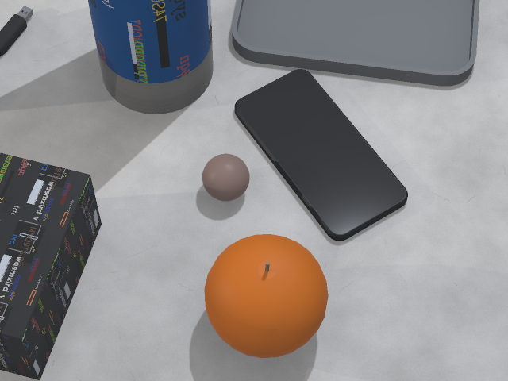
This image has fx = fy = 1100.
nearer item, the surface at (347, 110) vs the box located at (40, 256): box located at (40, 256)
depth at the plug located at (13, 28) (centimetres): 86.9
the ball located at (225, 177) distance from lens (centimetres): 77.8
